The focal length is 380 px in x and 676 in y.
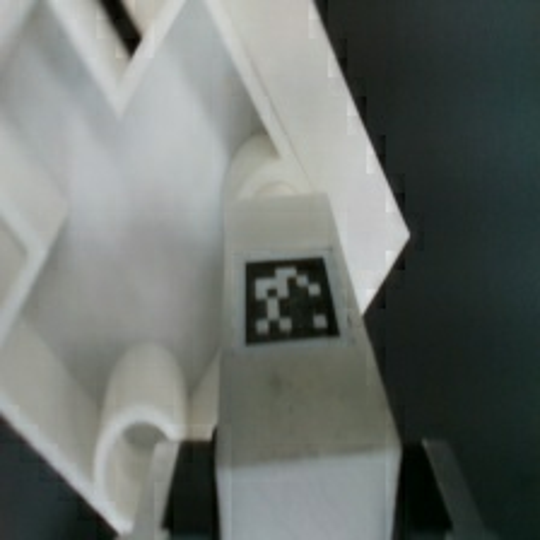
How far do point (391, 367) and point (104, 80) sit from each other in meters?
0.147

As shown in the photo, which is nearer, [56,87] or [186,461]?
[186,461]

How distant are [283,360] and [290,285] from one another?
15 mm

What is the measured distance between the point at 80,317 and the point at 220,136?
6.9 centimetres

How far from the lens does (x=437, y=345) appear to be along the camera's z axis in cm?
19.5

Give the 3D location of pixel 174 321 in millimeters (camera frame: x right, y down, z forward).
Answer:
(-42, 13, 162)

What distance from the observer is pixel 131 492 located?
0.154 meters

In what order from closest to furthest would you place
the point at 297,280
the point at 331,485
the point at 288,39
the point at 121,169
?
the point at 331,485 → the point at 297,280 → the point at 288,39 → the point at 121,169

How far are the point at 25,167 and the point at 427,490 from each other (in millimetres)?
134

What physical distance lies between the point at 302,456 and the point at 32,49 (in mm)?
124

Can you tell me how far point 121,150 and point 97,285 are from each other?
3.3 centimetres

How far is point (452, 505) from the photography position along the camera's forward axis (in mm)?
72

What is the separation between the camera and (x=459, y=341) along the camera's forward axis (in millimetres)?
197

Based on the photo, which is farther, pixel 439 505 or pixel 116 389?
pixel 116 389

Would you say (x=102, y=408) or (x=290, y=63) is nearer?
(x=290, y=63)

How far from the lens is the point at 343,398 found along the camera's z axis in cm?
7.2

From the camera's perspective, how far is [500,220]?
18.7 centimetres

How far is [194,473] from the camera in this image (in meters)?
0.076

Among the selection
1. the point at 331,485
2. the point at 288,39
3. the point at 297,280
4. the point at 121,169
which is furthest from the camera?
the point at 121,169

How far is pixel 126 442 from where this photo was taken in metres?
0.166

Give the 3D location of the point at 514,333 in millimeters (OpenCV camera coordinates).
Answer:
(129, 21, 205)

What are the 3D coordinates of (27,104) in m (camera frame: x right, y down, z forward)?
(-0.086, -0.032, 0.134)

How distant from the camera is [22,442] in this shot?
0.159 metres
